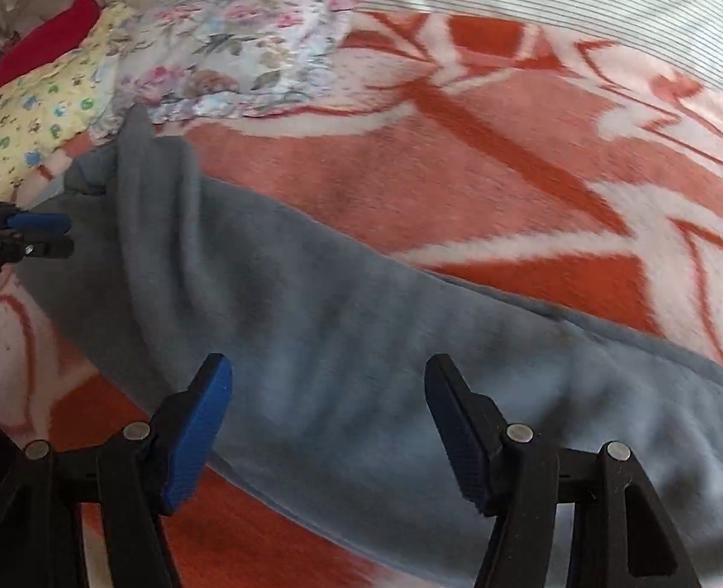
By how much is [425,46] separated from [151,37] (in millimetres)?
458

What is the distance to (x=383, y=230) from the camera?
0.893 ft

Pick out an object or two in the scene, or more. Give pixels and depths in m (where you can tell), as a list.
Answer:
- floral cloth [242, 48]: 0.397 m
- pants [361, 347]: 0.192 m
- red cushion [44, 36]
- yellow printed cloth [44, 121]: 0.409 m

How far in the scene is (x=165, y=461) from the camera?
6.7 centimetres

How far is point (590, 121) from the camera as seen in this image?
30.8 centimetres

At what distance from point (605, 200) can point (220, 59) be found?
0.493 meters

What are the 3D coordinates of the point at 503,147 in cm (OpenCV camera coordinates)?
(13.3, -13.1, 30.0)

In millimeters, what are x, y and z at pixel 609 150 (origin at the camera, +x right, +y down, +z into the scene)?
(247, -131, 279)

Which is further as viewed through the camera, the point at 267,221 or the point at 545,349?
the point at 267,221

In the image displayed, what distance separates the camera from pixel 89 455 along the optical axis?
64mm

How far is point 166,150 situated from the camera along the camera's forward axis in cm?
29.4

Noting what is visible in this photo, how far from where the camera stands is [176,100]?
452mm

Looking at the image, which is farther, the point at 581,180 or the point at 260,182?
the point at 260,182

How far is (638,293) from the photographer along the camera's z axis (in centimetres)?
20.4

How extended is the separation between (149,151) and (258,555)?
0.349 meters

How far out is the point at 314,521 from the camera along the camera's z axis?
6.10 inches

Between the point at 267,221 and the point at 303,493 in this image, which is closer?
the point at 303,493

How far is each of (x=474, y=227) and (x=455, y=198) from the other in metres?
0.034
